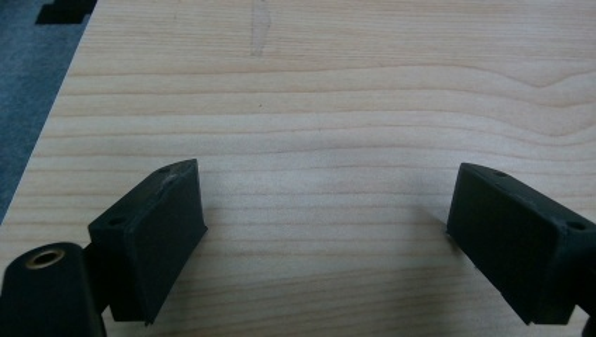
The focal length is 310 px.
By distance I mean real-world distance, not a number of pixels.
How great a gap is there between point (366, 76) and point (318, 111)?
0.03m

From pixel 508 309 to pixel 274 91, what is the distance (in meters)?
0.11

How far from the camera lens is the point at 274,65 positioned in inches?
5.26

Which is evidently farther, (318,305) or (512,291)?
(318,305)

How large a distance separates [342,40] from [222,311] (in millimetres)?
121

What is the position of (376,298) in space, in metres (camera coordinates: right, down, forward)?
(0.024, 0.039, 0.092)

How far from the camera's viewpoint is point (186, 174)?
0.08m

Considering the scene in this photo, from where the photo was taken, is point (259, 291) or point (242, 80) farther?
point (242, 80)

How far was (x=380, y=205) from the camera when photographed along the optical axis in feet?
0.34

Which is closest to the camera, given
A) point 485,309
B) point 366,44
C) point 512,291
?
point 512,291

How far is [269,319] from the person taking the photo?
0.293 feet

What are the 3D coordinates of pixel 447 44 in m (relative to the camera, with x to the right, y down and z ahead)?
(0.069, -0.058, 0.140)

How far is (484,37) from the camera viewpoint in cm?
14.2

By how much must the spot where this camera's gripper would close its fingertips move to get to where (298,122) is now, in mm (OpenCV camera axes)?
(-9, -25, 6)

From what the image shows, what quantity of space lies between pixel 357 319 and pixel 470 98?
3.85 inches

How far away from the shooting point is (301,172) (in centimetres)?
11.1

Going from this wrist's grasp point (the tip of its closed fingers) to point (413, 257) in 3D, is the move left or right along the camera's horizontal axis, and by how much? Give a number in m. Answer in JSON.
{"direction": "right", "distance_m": 0.027}

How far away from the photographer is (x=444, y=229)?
101 mm

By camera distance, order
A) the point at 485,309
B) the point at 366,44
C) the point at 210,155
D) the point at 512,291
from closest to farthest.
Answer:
the point at 512,291
the point at 485,309
the point at 210,155
the point at 366,44

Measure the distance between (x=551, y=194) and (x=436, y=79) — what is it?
0.06 metres

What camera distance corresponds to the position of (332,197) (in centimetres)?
10.6

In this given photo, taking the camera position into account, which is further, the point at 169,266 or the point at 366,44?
the point at 366,44

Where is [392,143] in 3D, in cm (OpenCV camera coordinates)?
(3.6, -0.9, 11.6)

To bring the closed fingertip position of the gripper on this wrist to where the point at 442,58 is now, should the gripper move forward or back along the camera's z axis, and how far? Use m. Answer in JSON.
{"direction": "forward", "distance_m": 0.022}

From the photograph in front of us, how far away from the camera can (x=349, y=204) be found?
0.10m

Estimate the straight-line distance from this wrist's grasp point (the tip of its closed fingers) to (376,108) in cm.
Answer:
4.0

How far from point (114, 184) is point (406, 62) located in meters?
0.13
